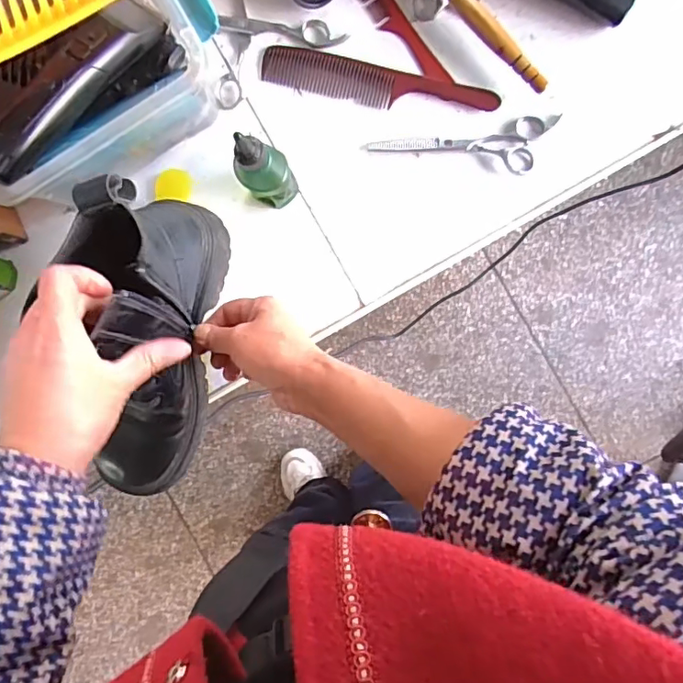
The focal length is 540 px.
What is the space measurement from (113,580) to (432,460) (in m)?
1.264

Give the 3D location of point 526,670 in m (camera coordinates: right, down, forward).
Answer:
(0.048, 0.086, 0.140)

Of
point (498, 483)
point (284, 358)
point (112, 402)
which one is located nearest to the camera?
point (498, 483)

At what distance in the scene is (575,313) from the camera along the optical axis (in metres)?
1.236

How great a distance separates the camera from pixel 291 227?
481mm

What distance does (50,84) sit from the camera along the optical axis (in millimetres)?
384

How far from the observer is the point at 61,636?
268 mm

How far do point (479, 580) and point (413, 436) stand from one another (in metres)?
0.152

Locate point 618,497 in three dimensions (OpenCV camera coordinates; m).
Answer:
(0.127, 0.071, 0.246)

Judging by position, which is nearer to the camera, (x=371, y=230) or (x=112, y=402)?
(x=112, y=402)

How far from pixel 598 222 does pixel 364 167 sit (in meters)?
0.966

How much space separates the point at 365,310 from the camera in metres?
0.478

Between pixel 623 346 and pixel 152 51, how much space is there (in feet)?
3.796

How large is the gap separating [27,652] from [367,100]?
45.6 cm

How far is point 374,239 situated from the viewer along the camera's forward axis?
1.574ft

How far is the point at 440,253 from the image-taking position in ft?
1.552

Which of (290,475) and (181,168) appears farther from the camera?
(290,475)

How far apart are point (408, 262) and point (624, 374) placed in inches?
38.12

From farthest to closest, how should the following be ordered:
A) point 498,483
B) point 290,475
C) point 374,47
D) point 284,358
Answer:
point 290,475, point 374,47, point 284,358, point 498,483

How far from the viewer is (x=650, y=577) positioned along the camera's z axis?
0.662 feet

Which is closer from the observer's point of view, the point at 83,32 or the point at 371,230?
the point at 83,32

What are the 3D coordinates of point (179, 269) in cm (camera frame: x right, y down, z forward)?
(-11.8, -5.2, 39.1)

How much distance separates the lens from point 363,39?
1.545 feet
